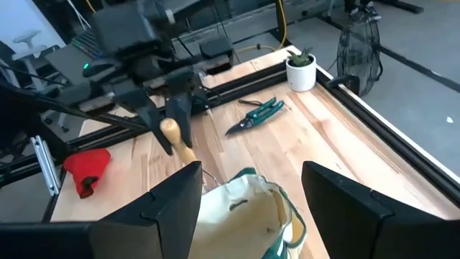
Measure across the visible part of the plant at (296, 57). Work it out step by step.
Actual size ≈ 5.0 cm
Endpoints: (289, 59), (309, 56)
Size in the image = √((309 − 289)² + (59 − 56)²) = 20 px
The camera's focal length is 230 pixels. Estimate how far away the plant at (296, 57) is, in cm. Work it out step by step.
Depth = focal length × actual size ÷ size in the image = 230 × 5.0 ÷ 20 = 57.5 cm
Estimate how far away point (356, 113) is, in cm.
51.7
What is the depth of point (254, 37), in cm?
286.5
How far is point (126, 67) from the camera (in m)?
0.233
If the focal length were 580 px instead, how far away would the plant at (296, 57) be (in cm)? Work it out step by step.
Depth = focal length × actual size ÷ size in the image = 580 × 5.0 ÷ 20 = 145.0 cm
